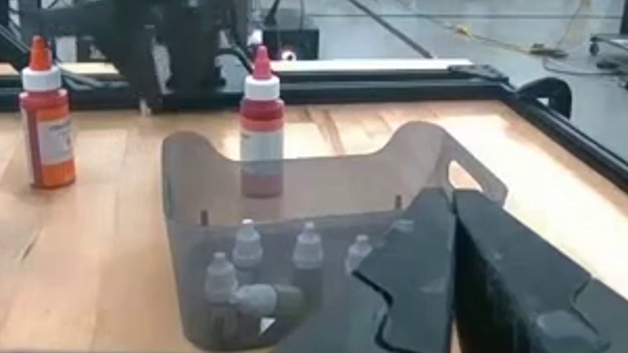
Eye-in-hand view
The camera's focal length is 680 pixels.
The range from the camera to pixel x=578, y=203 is fifty-seven centimetres.
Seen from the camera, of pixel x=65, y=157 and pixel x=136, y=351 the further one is pixel x=65, y=157.
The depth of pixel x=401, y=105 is eighty centimetres.
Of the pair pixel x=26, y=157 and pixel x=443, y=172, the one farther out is pixel x=26, y=157.
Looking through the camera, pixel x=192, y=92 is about seventy-five centimetres away.
